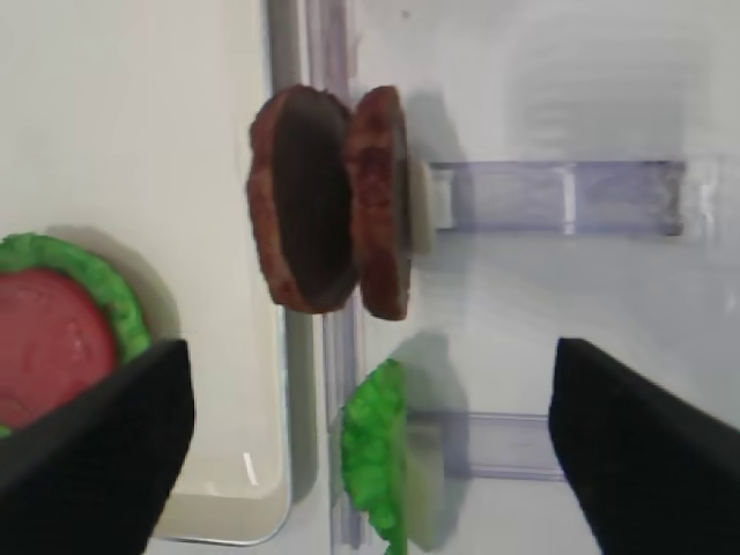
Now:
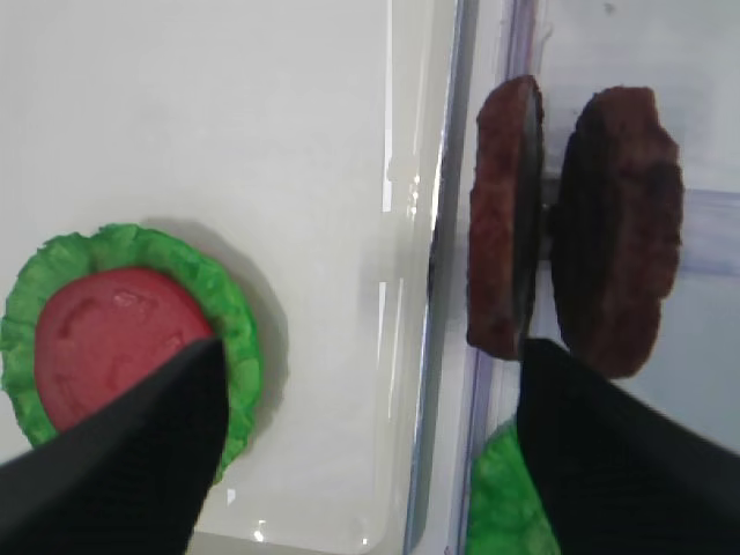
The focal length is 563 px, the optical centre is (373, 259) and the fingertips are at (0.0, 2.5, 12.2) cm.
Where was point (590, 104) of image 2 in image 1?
[360, 103]
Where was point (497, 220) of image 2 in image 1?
[261, 202]
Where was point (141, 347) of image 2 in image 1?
[45, 335]
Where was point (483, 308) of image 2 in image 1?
[270, 272]
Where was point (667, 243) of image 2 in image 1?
[382, 207]
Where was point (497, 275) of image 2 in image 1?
[270, 245]
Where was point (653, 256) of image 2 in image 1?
[372, 218]
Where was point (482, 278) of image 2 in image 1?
[263, 249]
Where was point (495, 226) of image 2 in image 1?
[261, 206]
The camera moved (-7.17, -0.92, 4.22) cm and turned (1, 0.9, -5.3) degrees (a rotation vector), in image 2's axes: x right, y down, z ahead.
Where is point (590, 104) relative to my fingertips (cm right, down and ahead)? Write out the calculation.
Same point in image 1: (360, 103)
Lens distortion: small
Corrected for the turn = (360, 103) rotated by (-1, -0.9, 5.3) degrees = (365, 113)
Parallax in x = 365 - 590 = -225 px
Pixels from centre = 365 - 373 = -8 px
Depth = (focal length * move right - pixels from centre * move ahead) / parallax = (563 * (-7.17) - (-8) * 4.22) / (-225) = (-4036.71 - (-33.76)) / (-225) = -4002.95 / (-225) = 17.8 cm
Right of the camera = (x - centre x) * depth / focal length = (590 - 373) * 17.8 / 563 = 6.9 cm
Down from the camera = (y - centre y) * depth / focal length = (104 - 259) * 17.8 / 563 = -4.9 cm
From the fingertips = (right, down, depth) - fingertips = (6.9, -4.9, 17.8) - (0.0, 2.5, 12.2) = (6.9, -7.4, 5.6) cm
Between the fingers? no
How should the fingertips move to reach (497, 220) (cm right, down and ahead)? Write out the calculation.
Same point in image 1: (261, 202)
Lens distortion: small
Corrected for the turn = (261, 202) rotated by (-1, -0.9, 5.3) degrees = (257, 201)
Parallax in x = 257 - 497 = -240 px
Pixels from centre = 257 - 373 = -116 px
Depth = (focal length * move right - pixels from centre * move ahead) / parallax = (563 * (-7.17) - (-116) * 4.22) / (-240) = (-4036.71 - (-489.52)) / (-240) = -3547.19 / (-240) = 14.8 cm
Right of the camera = (x - centre x) * depth / focal length = (497 - 373) * 14.8 / 563 = 3.3 cm
Down from the camera = (y - centre y) * depth / focal length = (220 - 259) * 14.8 / 563 = -1.0 cm
From the fingertips = (right, down, depth) - fingertips = (3.3, -1.0, 14.8) - (0.0, 2.5, 12.2) = (3.3, -3.5, 2.6) cm
Between the fingers? no
